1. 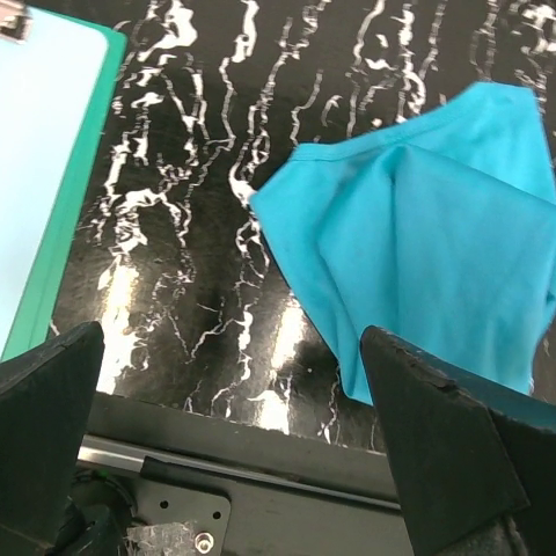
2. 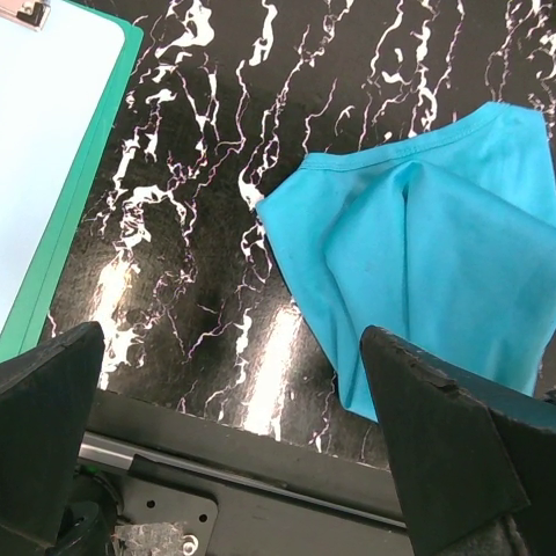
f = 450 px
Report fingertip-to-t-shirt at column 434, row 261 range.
about 0.203 m

